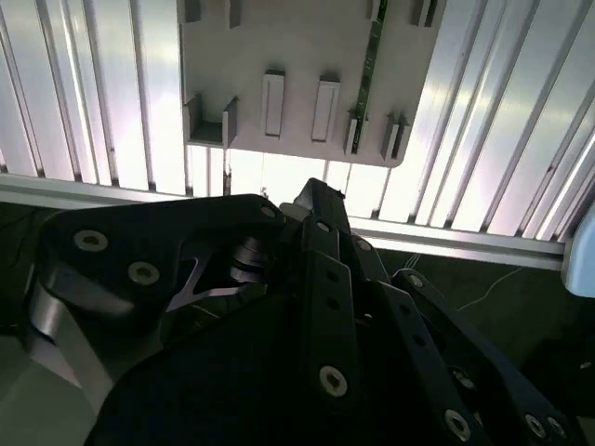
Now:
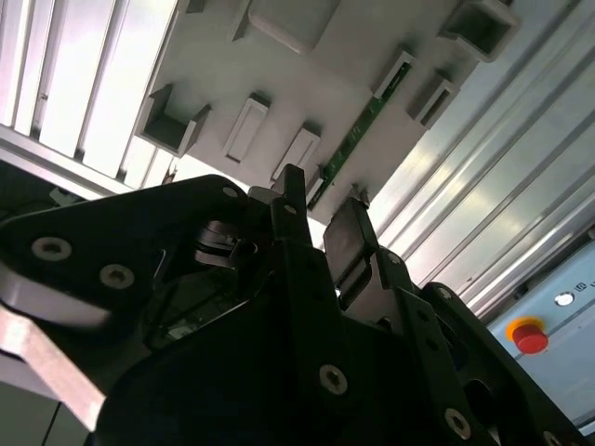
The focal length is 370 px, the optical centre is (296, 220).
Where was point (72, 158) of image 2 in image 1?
[147, 191]
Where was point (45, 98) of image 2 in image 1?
[112, 150]
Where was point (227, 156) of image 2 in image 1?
[266, 135]
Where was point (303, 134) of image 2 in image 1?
[323, 86]
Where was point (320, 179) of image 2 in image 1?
[353, 120]
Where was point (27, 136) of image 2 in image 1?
[110, 186]
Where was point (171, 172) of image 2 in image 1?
[227, 172]
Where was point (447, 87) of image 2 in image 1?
out of view
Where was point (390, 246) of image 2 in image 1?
[450, 163]
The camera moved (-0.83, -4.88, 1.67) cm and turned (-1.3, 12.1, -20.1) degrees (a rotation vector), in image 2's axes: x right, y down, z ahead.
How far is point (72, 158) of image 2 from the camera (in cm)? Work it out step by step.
Same point in image 1: (147, 191)
Lens distortion: small
With the camera's turn undone = (147, 191) rotated by (1.3, -12.1, 20.1) degrees = (71, 109)
Shift in y = 109 - 158 = -49 px
Pixels from centre = 109 - 220 = -111 px
Depth = (focal length * move down - pixels from centre * move ahead) / shift = (370 * (-4.88) - (-111) * 1.67) / (-49) = (-1805.6 - (-185.37)) / (-49) = -1620.23 / (-49) = 33.1 cm
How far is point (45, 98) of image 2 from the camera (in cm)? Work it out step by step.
Same point in image 1: (112, 150)
Lens distortion: small
With the camera's turn undone = (112, 150) rotated by (1.3, -12.1, 20.1) degrees = (46, 49)
Shift in y = 49 - 98 = -49 px
Pixels from centre = 49 - 220 = -171 px
Depth = (focal length * move down - pixels from centre * move ahead) / shift = (370 * (-4.88) - (-171) * 1.67) / (-49) = (-1805.6 - (-285.57)) / (-49) = -1520.03 / (-49) = 31.0 cm
